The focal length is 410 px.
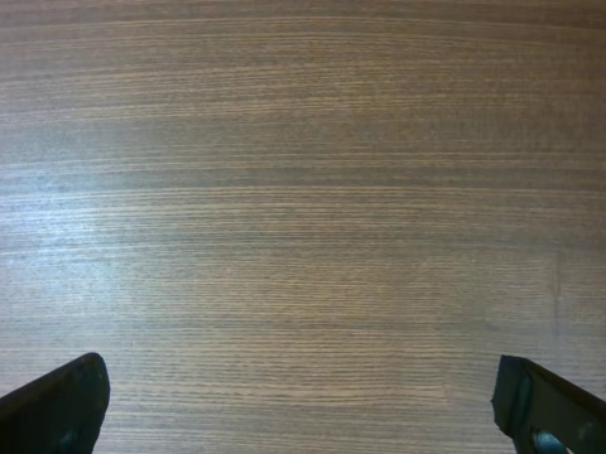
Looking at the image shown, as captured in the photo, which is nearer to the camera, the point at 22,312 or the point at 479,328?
the point at 479,328

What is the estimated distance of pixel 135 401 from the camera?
28.4cm

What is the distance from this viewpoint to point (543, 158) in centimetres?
28.8

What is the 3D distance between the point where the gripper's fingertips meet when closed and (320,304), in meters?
0.19

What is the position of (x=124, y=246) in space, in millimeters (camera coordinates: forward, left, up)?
(298, 130, -14)

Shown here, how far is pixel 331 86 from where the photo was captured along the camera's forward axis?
0.30 metres

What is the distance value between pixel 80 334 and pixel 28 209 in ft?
0.34

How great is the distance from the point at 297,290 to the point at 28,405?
0.731 ft

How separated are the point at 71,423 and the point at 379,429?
23.6cm

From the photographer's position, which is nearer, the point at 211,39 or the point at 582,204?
the point at 582,204

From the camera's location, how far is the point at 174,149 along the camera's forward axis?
0.30 metres

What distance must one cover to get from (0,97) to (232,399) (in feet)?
0.95

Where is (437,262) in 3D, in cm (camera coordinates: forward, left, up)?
(28.3, -9.4, -2.5)

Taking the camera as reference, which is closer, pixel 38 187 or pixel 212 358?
pixel 212 358

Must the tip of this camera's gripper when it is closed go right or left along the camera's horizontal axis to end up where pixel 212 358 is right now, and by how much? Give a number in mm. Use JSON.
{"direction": "left", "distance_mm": 63}

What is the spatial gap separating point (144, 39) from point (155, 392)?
26.4 centimetres

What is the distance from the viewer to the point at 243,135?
0.30 meters

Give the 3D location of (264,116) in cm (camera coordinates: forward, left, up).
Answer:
(30.4, 2.8, 8.2)

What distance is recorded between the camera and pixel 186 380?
11.19 inches

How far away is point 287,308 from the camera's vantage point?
0.938ft

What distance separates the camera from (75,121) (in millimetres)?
312

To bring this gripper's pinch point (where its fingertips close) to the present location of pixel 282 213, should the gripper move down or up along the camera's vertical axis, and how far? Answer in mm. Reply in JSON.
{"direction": "up", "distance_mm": 44}

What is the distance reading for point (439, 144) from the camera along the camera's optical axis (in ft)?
0.96

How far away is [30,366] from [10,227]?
10.3cm

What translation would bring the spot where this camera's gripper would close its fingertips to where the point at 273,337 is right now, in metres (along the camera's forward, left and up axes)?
(0.189, 0.021, -0.042)
